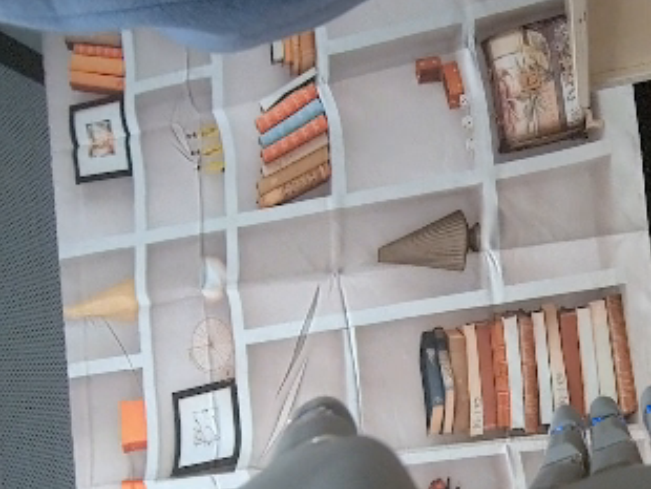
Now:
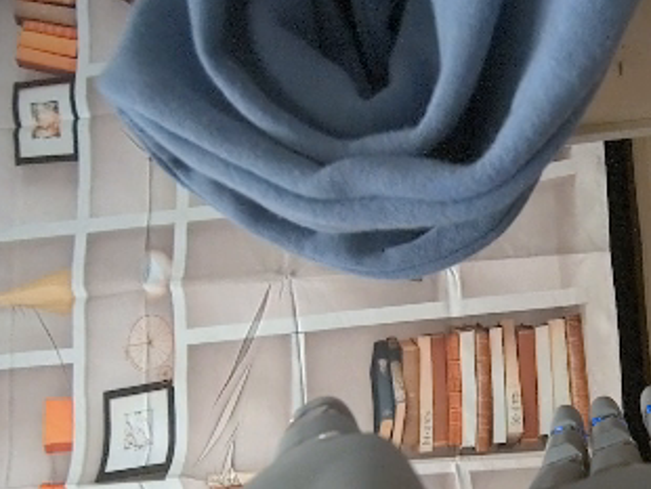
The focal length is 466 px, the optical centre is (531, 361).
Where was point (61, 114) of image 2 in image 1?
[114, 132]
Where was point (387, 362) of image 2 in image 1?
[435, 351]
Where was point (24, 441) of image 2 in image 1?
[103, 442]
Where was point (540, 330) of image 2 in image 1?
[582, 312]
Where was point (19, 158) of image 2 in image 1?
[79, 177]
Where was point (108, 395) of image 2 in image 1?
[176, 395]
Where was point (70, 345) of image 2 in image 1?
[138, 350]
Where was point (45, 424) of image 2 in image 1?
[121, 425]
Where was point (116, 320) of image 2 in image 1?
[179, 324]
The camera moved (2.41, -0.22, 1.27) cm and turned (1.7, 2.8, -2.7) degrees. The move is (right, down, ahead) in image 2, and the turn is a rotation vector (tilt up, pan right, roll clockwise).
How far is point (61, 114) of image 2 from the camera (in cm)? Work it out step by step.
In image 1: (114, 132)
Lens distortion: small, but non-square pixels can throw off triangulation
Depth by eye ≈ 62.9 cm
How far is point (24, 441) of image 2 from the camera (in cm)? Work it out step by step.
In image 1: (103, 442)
Lens distortion: small
With the camera's turn undone = (103, 442) rotated by (-1.7, -2.8, 2.7) degrees = (53, 439)
Parallax in x = 53 - 24 = 29 px
Pixels from centre = 53 - 531 = -478 px
Depth = (focal length · move right - pixels from centre · move ahead) / parallax = (466 · 2.41 - (-478) · 1.27) / 29 = (1123.06 - (-607.06)) / 29 = 1730.12 / 29 = 59.7 cm
